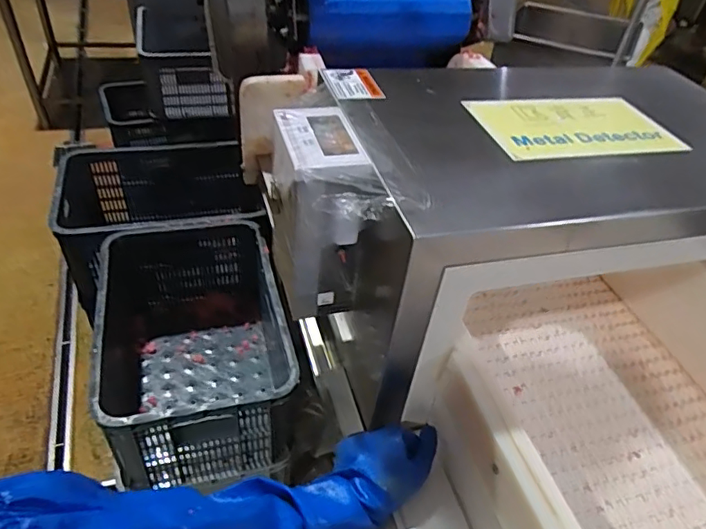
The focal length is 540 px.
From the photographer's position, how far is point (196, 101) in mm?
2202

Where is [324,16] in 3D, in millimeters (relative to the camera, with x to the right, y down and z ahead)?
(-64, -559, 1218)

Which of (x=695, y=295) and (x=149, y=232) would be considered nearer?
(x=695, y=295)

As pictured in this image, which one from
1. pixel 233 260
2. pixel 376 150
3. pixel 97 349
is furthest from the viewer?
pixel 233 260

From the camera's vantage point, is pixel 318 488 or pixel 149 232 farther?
pixel 149 232

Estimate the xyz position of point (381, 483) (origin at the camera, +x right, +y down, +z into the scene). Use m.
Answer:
(0.032, 0.245, 0.598)

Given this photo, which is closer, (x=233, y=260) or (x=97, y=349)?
(x=97, y=349)

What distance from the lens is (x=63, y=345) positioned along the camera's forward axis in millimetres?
1855

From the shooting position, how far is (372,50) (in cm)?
137.7

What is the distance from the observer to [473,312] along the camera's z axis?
0.85 metres

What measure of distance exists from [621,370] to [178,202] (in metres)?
1.31

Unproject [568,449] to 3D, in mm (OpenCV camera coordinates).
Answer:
(280, 240, 692)

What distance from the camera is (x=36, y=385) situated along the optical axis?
1.71 metres

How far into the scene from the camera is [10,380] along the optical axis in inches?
67.65

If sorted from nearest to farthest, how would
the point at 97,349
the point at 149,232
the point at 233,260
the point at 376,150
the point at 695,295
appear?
1. the point at 376,150
2. the point at 695,295
3. the point at 97,349
4. the point at 149,232
5. the point at 233,260

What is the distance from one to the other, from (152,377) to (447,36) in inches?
43.66

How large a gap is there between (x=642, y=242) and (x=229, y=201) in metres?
1.31

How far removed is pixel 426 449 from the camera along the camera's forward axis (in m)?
0.62

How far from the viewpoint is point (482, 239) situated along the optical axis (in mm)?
492

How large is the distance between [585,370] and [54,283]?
6.159ft

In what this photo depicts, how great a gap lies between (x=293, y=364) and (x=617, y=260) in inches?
23.53

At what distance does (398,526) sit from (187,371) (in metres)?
0.74

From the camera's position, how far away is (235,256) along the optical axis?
1373mm
